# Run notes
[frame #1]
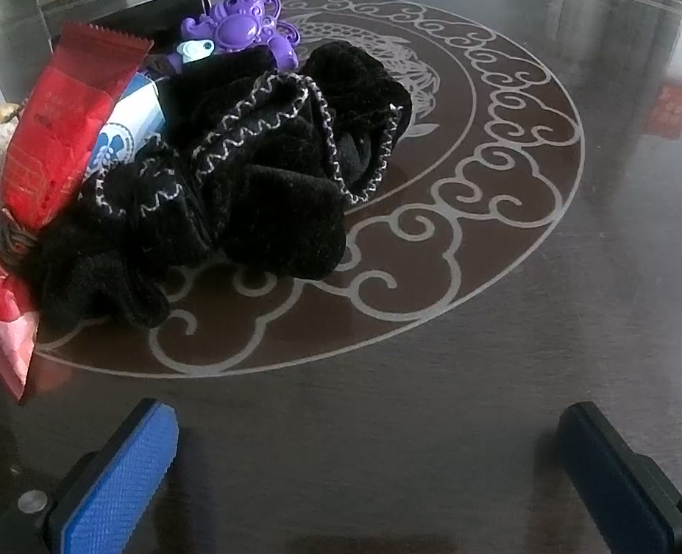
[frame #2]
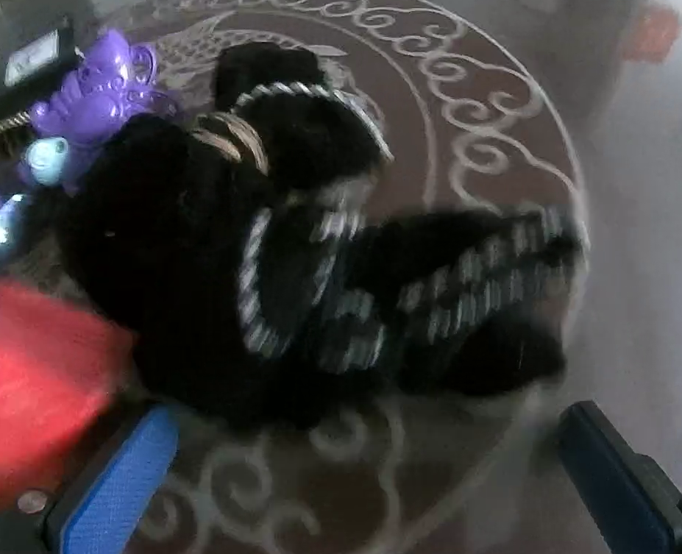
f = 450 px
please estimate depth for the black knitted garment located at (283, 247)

Close to 9.5 cm.

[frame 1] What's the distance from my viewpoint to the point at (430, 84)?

I'd say 21.2 cm.

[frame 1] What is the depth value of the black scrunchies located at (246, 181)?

It's roughly 11.1 cm from the lens.

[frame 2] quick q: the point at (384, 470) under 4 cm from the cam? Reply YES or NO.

NO.

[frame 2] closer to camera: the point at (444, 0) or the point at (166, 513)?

the point at (166, 513)

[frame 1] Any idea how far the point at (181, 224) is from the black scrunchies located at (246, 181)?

It's about 2.0 cm.

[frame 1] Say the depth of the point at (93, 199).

The camera is 10.7 cm from the point at (93, 199).

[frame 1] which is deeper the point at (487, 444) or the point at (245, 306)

The point at (245, 306).

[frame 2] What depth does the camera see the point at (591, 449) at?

It's roughly 8.4 cm from the lens.

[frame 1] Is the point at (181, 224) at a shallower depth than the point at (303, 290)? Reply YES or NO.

YES.

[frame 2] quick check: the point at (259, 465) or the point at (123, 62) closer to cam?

The point at (259, 465), I think.

